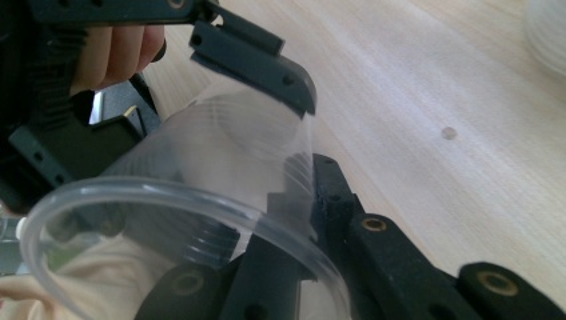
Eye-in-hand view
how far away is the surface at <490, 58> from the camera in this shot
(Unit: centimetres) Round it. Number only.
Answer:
14
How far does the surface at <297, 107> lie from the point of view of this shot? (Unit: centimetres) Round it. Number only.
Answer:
8
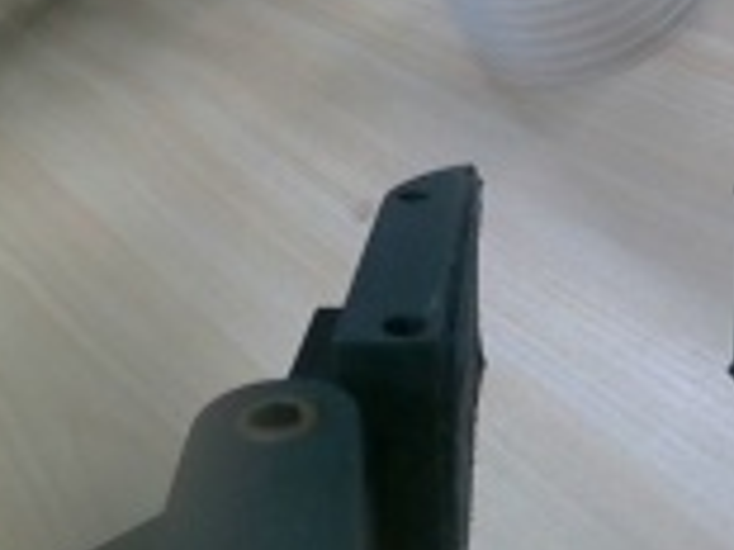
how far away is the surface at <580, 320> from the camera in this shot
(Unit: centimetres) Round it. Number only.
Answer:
20
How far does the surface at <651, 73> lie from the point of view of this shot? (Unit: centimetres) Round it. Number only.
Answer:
23
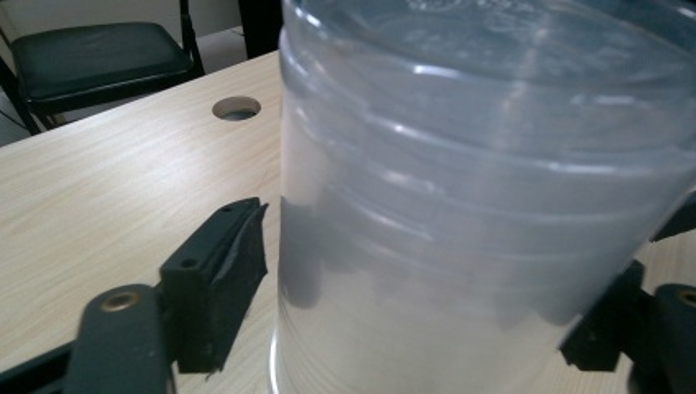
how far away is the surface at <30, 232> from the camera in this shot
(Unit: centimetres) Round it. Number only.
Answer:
24
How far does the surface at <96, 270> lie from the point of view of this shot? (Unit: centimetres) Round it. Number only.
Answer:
23
